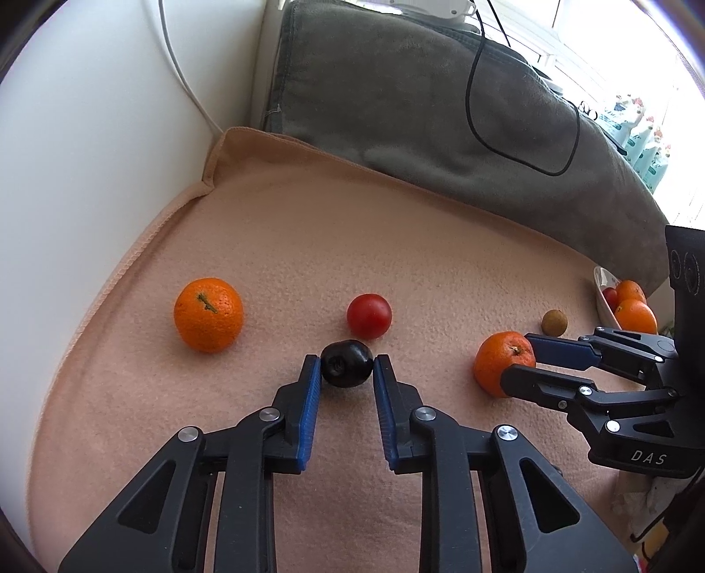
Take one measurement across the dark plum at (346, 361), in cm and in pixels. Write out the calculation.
True span ~ 2.2 cm
Edges: (346, 340), (346, 388)
Apparent span = 388 - 340 = 48 px
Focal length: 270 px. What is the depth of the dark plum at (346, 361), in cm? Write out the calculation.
Depth = focal length * true span / apparent span = 270 * 2.2 / 48 = 12.4 cm
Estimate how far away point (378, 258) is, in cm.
19.6
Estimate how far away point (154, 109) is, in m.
0.11
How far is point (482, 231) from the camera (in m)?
0.26
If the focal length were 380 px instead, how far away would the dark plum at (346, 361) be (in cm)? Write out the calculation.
Depth = focal length * true span / apparent span = 380 * 2.2 / 48 = 17.4 cm
